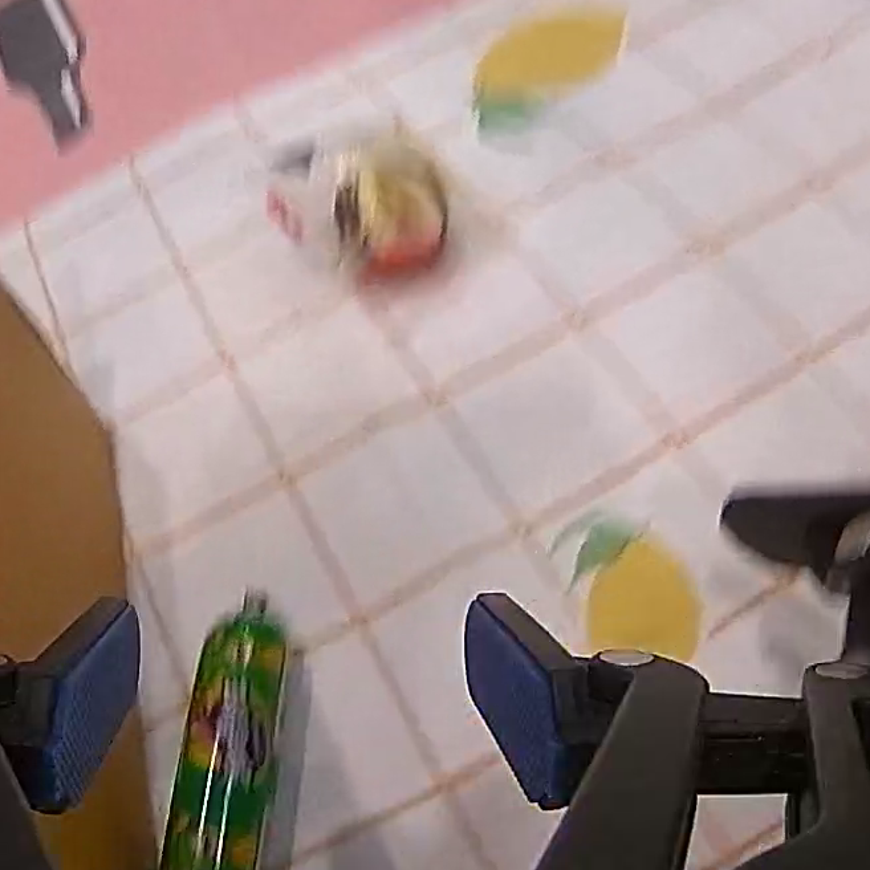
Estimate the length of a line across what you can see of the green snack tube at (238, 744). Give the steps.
True size ≈ 2.2 cm
Endpoints: (183, 734), (277, 752)
Size in the image = √((277 - 183)² + (752 - 734)²) = 96 px
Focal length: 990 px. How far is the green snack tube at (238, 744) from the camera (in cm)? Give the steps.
Distance = focal length · true size / size in the image = 990 · 2.2 / 96 = 22.7 cm
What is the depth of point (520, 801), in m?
0.207
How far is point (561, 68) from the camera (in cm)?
34.4
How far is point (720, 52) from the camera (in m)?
0.326
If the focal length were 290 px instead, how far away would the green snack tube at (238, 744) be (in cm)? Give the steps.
Distance = focal length · true size / size in the image = 290 · 2.2 / 96 = 6.6 cm
